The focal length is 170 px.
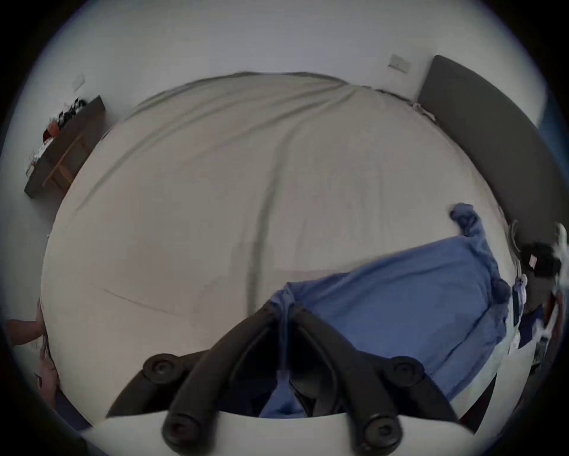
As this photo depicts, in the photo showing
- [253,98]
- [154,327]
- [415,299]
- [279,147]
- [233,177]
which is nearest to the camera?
[154,327]

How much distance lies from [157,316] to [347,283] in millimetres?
250

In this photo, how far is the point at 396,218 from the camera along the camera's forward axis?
9.87 inches

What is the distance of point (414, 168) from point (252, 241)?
0.427 meters

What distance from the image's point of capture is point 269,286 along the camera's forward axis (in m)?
0.192

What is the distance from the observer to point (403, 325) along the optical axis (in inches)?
6.42

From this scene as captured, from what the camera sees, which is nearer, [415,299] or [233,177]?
[415,299]

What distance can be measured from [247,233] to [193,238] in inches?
3.14

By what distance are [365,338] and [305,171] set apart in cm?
27.1

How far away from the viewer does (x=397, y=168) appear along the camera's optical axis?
32.0 cm

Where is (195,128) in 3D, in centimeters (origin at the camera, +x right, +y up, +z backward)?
(-23.2, 26.0, -35.0)

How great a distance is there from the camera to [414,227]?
9.65 inches

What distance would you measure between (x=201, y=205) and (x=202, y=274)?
4.21 inches

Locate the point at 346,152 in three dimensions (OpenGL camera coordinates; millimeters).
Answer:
(134, 165, -324)

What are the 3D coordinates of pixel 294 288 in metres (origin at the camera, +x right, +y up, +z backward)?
(0.012, -0.070, -0.191)

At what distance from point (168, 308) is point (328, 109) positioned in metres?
0.616

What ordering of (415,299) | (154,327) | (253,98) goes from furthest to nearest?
(253,98), (415,299), (154,327)

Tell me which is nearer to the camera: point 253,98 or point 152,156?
point 152,156

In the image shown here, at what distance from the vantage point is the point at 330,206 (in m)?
0.251

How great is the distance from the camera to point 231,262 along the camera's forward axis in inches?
7.98

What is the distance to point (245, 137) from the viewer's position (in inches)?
12.89

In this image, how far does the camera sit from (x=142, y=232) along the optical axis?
0.696 ft

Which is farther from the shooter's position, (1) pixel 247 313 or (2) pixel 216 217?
(2) pixel 216 217
